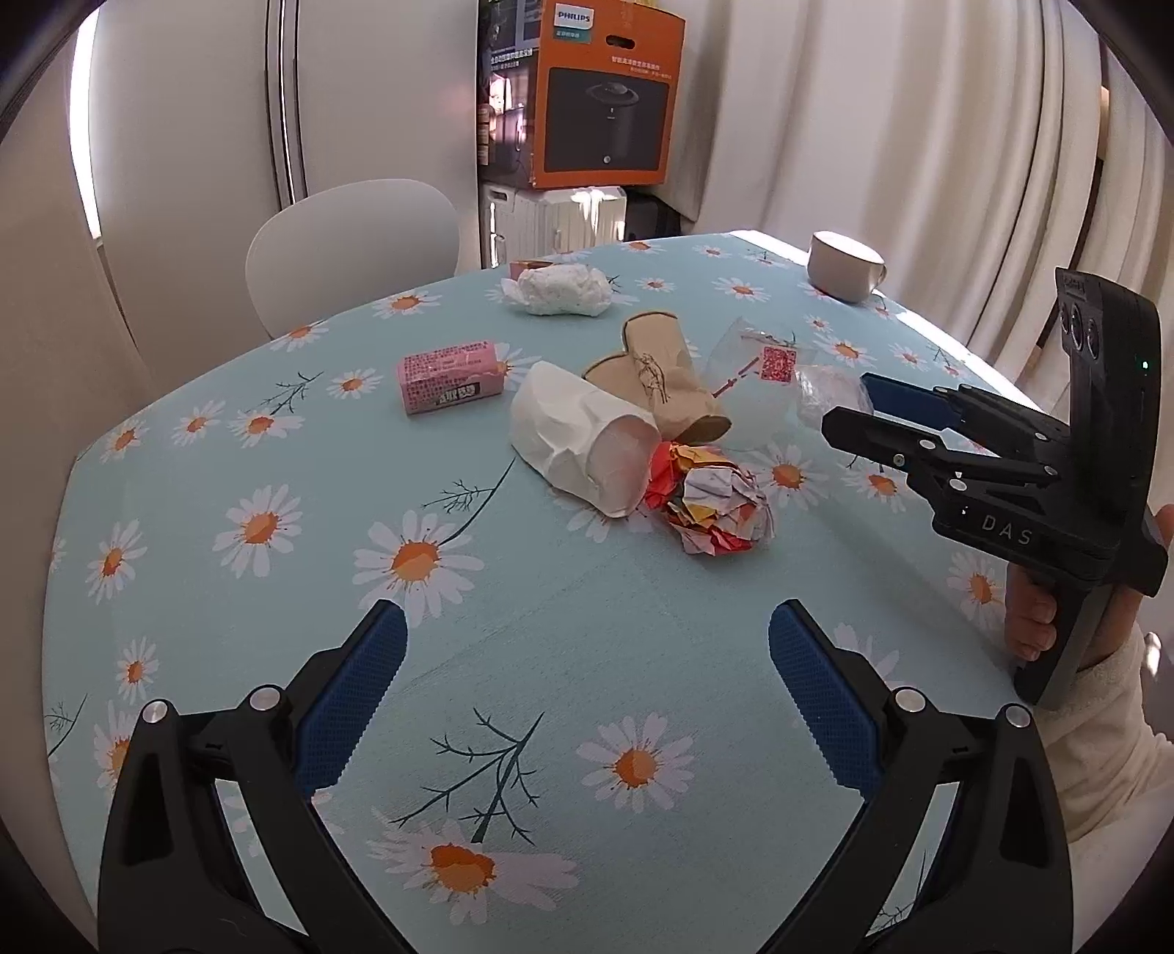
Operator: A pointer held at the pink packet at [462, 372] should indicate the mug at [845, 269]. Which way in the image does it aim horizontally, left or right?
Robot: right
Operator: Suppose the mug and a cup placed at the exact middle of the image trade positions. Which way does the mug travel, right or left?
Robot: left
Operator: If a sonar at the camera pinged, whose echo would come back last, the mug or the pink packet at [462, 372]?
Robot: the mug
